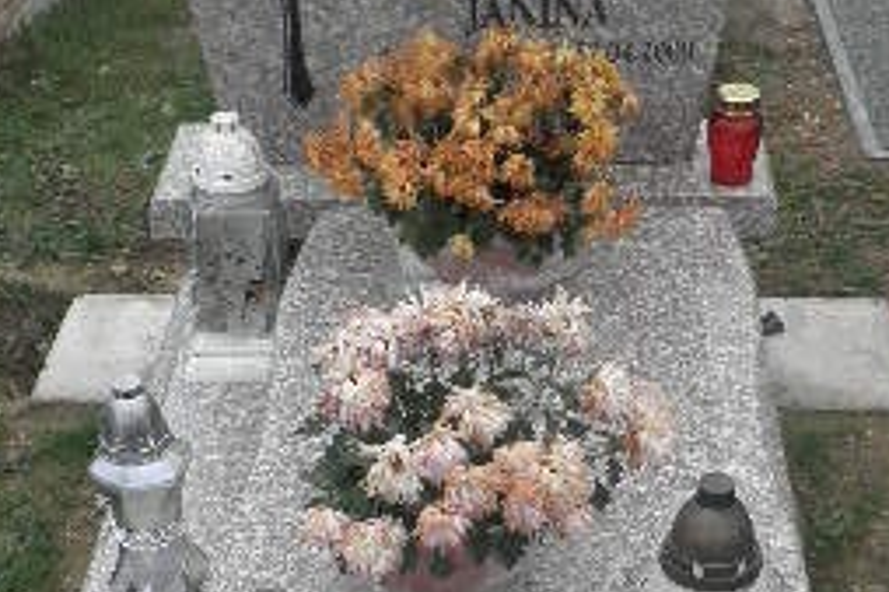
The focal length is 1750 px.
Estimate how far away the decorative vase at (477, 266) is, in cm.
232.7
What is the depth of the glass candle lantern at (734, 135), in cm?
252.4
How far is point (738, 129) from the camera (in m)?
2.49
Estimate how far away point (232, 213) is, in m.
2.23
